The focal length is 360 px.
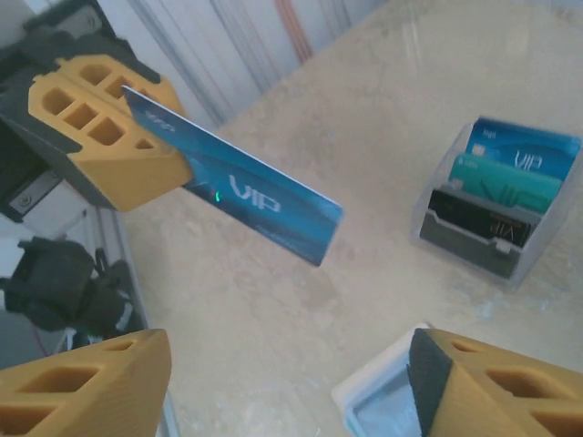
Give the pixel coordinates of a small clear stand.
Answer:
(497,205)

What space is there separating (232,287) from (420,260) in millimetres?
221

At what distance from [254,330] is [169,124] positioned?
311mm

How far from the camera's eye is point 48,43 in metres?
0.145

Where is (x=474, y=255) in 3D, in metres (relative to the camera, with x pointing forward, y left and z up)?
(0.321, -0.166, -0.035)

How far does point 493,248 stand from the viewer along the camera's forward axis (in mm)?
302

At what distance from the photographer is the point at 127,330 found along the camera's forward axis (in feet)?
1.515

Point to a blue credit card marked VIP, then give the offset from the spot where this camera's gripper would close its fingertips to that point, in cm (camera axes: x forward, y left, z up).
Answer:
[246, 196], offset (4.0, 1.7, 4.1)

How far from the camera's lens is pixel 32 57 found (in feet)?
0.463

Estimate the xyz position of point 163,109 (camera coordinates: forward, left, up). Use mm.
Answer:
(118, 42, 35)

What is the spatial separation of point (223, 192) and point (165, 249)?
433 mm

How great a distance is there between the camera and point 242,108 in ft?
2.471

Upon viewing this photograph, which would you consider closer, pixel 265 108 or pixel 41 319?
pixel 41 319

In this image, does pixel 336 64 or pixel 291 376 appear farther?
pixel 336 64

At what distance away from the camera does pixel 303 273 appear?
1.343ft

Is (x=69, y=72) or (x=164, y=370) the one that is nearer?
(x=164, y=370)

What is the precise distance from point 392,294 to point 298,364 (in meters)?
0.115

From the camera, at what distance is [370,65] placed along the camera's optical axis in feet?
1.962

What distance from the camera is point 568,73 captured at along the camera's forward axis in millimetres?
420
